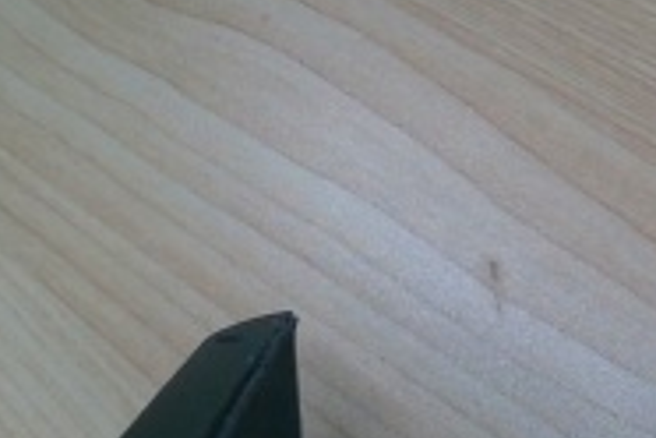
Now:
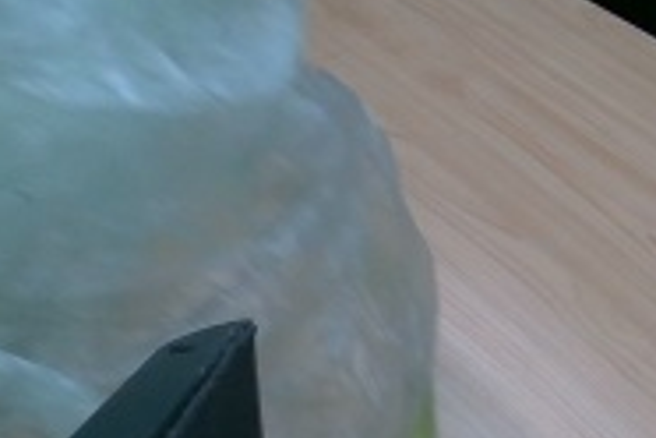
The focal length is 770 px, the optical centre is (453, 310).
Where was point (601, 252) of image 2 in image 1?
out of view
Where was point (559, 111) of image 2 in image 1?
out of view
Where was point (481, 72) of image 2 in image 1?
out of view
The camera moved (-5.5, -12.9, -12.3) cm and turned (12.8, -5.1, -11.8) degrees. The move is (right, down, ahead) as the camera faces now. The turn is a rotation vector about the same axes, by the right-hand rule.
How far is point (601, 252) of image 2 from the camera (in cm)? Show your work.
In image 1: out of view, so can't triangulate
Estimated depth ≈ 41.9 cm
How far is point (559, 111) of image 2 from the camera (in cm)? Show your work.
In image 1: out of view, so can't triangulate
Estimated depth ≈ 51.7 cm
